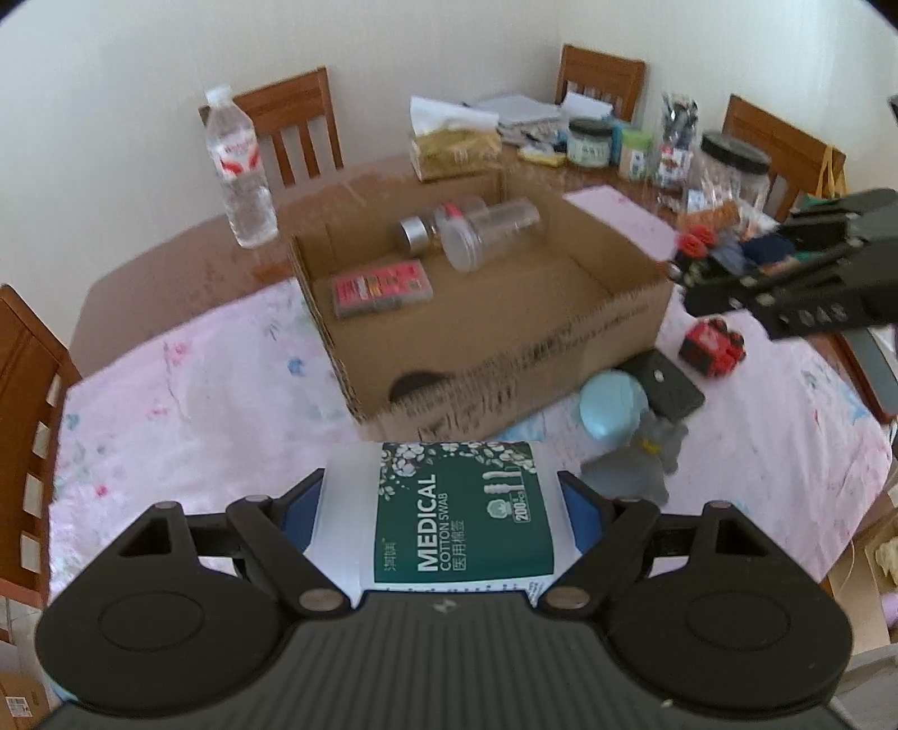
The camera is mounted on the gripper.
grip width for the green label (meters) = 0.050
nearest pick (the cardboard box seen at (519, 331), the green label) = green label
